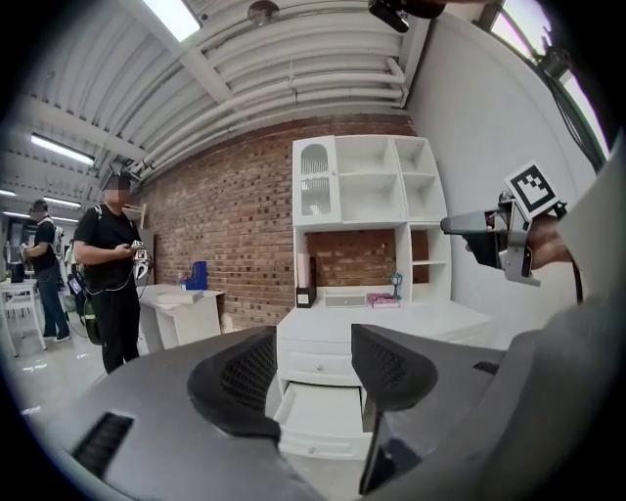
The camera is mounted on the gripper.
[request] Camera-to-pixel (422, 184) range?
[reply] 89.9 cm
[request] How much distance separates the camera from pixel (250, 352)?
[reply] 6.4 cm
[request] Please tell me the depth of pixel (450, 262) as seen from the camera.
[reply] 73.4 cm
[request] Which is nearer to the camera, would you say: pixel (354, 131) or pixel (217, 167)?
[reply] pixel (354, 131)
